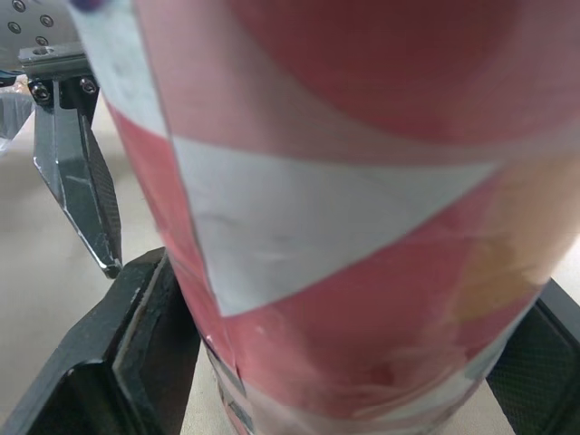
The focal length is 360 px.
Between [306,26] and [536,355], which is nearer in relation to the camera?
[306,26]

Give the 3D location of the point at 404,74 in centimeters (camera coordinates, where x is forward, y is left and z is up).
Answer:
(3.5, -1.1, 1.4)

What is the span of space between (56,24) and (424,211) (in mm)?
202

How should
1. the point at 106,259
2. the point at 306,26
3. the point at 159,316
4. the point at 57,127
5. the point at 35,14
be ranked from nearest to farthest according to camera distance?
the point at 306,26
the point at 159,316
the point at 106,259
the point at 57,127
the point at 35,14

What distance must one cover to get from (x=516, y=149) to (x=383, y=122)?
0.051ft

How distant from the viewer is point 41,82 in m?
0.12

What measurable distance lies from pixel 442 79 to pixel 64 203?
0.316 feet

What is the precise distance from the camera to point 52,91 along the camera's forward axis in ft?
0.38

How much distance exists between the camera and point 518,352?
6.7cm

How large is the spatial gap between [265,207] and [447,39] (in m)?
0.03

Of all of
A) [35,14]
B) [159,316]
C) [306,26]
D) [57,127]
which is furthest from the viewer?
[35,14]

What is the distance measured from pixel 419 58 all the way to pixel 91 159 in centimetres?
10.4

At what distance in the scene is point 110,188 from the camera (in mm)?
114

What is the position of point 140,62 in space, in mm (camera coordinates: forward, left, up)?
(39, 17, 17)

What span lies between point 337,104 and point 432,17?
0.038 ft

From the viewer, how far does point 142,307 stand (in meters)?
0.06

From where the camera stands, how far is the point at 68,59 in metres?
0.12

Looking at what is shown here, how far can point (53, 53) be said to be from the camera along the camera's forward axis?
11.5cm

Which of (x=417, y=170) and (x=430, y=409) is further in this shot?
(x=430, y=409)

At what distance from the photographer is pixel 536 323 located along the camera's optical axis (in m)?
0.06

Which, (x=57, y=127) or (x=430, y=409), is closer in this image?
(x=430, y=409)

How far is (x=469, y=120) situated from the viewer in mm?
37

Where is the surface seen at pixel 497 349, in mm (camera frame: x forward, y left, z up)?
(63, -36, -23)
